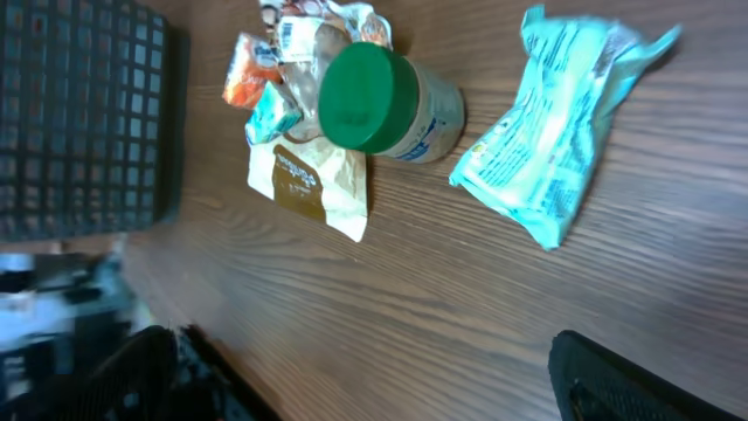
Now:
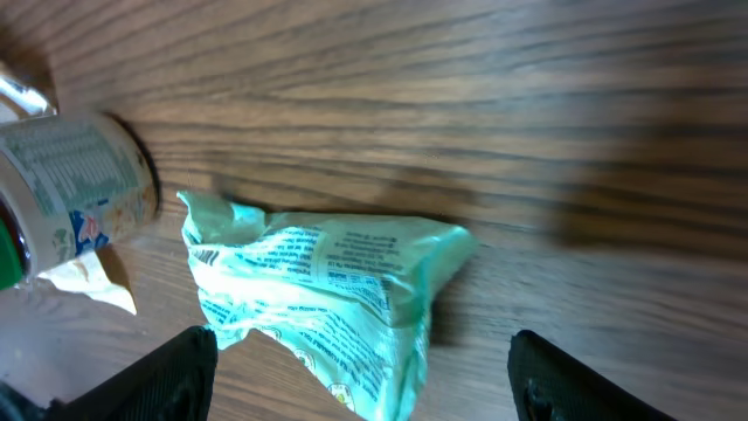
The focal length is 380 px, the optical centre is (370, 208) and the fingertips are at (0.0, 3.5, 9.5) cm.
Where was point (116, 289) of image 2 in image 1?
[359, 214]
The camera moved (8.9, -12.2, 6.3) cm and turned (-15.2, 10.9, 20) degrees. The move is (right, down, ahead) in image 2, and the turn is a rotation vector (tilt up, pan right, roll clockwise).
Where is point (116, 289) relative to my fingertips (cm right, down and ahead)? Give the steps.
Same point in image 1: (359, 214)
Lens distortion: small
Corrected for the turn = (359, 214) rotated by (15.2, -10.9, -20) degrees = (270, 129)
Disparity in y = 129 - 289 = -160 px
Pixels from centre = 129 - 208 = -79 px
Depth = (focal length * move down - pixels from centre * move ahead) / disparity = (380 * (-12.2) - (-79) * 6.3) / (-160) = (-4636 - (-497.7)) / (-160) = -4138.3 / (-160) = 25.9 cm
Right of the camera: about -17.5 cm
Down from the camera: about 5.6 cm
Offset = (right, down, depth) - fingertips = (-17.5, 5.6, 25.9) - (0.0, 3.5, 9.5) = (-17.5, 2.1, 16.4) cm
If I closed now, would that point be between the fingertips? no
